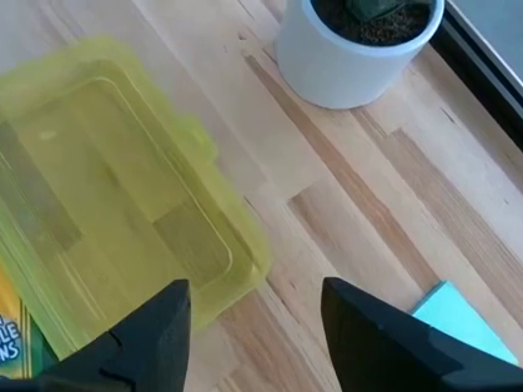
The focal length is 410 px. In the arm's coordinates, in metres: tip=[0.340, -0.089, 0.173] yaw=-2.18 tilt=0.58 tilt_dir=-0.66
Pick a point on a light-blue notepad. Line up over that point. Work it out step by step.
Light-blue notepad: at (453, 313)
Where the gripper would land: (229, 307)
Offset right in the picture ≈ 0.165 m
Offset up in the picture ≈ -0.003 m
Picture right, in the arm's axes = (cos(yaw), sin(yaw)) = (cos(-2.18), sin(-2.18)) = (-0.572, -0.820)
Picture up, in the arm's axes = (-sin(yaw), cos(yaw)) = (0.820, -0.572)
Move = offset right × picture right + offset up × picture up = 0.165 × (-0.572, -0.820) + (-0.003) × (0.820, -0.572) = (-0.097, -0.134) m
Goal = tip + move = (0.340, -0.089) + (-0.097, -0.134) = (0.243, -0.223) m
Distance to move = √((-0.097)² + (-0.134)²) = 0.165 m
Lined up before the move (within 0.02 m)? 0.165 ≥ 0.02, so no
